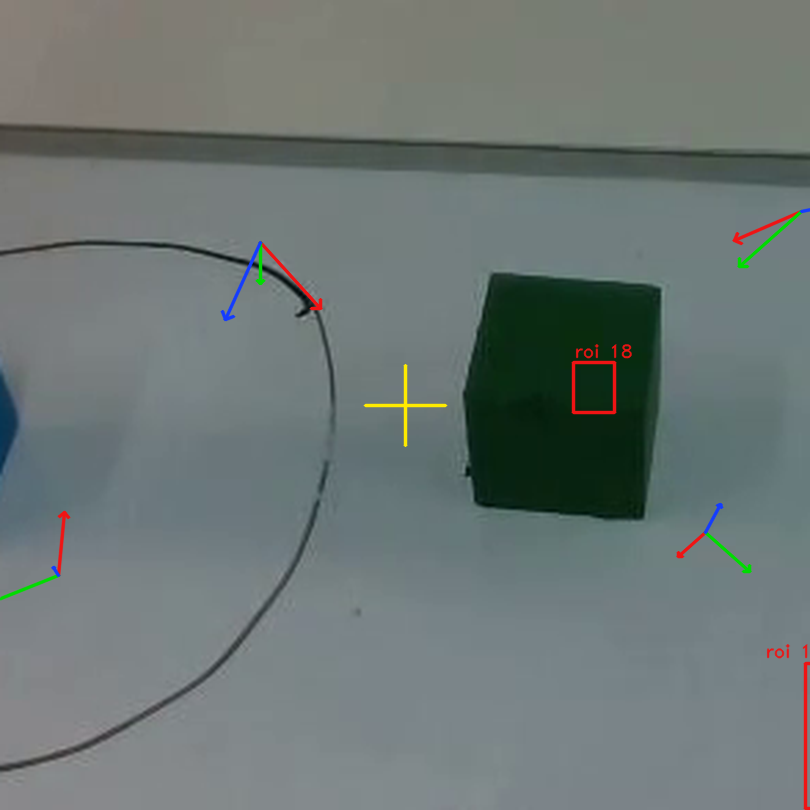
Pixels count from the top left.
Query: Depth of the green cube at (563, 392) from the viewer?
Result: 44.9cm
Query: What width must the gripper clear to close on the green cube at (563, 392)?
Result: 5.1cm
